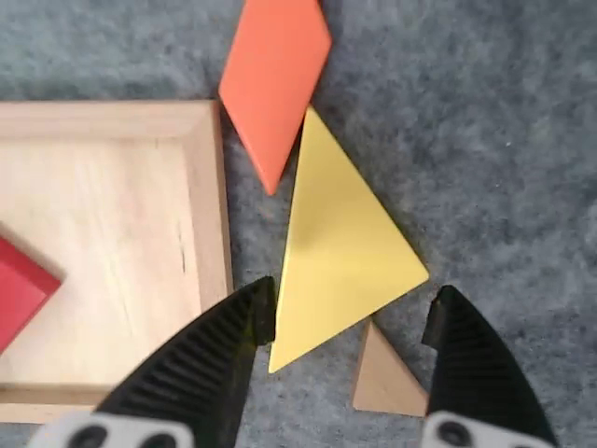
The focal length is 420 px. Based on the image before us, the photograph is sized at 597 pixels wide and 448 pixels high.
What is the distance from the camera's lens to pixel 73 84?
131 mm

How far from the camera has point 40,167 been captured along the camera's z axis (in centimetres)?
14.1

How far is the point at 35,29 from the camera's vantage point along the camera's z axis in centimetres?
12.5

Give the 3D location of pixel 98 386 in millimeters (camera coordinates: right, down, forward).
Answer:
(-85, 66, 171)

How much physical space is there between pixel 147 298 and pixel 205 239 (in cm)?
3.7

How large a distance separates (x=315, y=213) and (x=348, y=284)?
27mm

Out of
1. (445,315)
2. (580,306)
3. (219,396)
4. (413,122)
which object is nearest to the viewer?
(219,396)

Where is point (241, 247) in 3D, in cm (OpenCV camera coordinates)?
(-2.4, 0.8, 14.9)

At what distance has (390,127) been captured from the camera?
0.432 feet

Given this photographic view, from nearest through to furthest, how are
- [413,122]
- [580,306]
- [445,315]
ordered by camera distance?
[445,315] < [413,122] < [580,306]

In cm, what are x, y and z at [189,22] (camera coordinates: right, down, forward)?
(-3.4, -5.9, 12.4)

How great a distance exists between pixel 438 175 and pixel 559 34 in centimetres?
5.1

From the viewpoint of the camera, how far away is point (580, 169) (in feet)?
0.440

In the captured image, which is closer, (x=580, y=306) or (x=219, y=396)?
(x=219, y=396)

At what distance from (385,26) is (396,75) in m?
0.014

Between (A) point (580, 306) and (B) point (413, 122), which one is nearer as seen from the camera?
(B) point (413, 122)

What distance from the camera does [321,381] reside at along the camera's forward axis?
16.8 cm

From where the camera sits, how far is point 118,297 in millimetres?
157

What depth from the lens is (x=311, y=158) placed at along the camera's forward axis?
13.0 centimetres

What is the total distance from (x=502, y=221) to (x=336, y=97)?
6.9 cm

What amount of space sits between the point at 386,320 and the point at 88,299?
0.112 metres

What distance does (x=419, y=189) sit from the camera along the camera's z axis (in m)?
0.138

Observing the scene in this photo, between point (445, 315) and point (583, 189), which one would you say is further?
point (583, 189)
